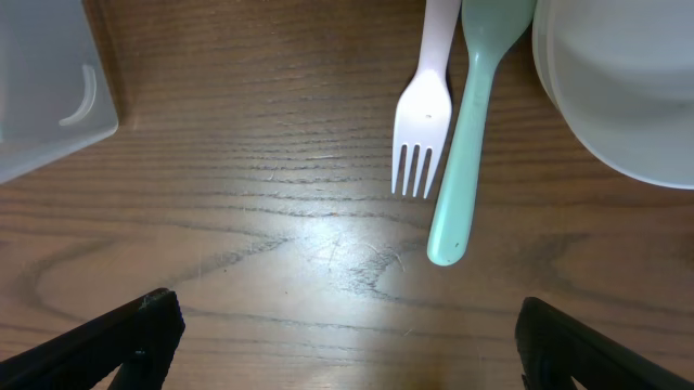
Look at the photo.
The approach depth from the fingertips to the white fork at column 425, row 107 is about 0.092 m.
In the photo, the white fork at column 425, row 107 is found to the right of the gripper.
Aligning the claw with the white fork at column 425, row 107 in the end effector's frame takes 0.037 m right and 0.040 m up.
